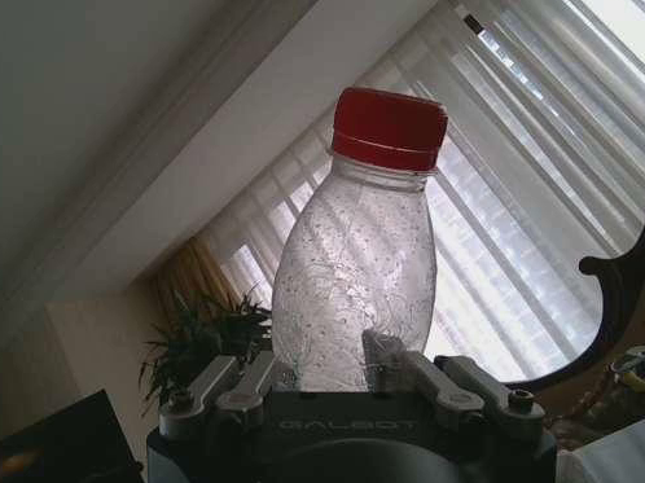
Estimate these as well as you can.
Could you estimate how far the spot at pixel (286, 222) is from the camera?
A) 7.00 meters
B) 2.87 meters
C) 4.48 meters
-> B
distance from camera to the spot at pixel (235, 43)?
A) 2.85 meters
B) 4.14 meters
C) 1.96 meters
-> C
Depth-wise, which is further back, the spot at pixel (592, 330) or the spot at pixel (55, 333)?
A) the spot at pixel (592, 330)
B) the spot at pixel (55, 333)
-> B
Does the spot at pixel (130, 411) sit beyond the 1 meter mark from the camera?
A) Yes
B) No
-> A
